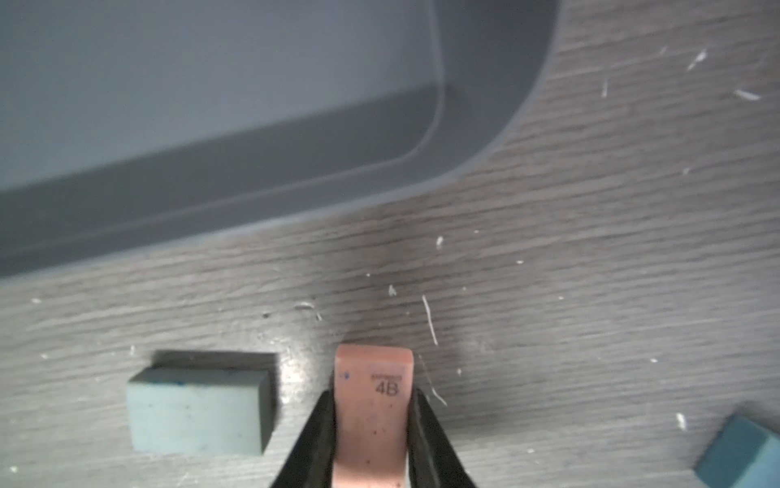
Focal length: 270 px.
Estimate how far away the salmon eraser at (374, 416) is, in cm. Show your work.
True size ≈ 2.2 cm
Edge pixels: (335, 416), (407, 417)
Size in pixels = √((407 − 335)² + (417 − 416)²) = 72 px
Depth = focal length × true size / size in pixels = 270 × 2.2 / 72 = 8.2 cm
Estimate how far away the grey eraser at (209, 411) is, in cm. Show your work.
True size ≈ 4.7 cm
Edge pixels: (127, 409), (272, 413)
Size in pixels = √((272 − 127)² + (413 − 409)²) = 145 px
Depth = focal length × true size / size in pixels = 270 × 4.7 / 145 = 8.8 cm
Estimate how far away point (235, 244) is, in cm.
8.9
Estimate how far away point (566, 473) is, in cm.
9.6
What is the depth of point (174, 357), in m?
0.097
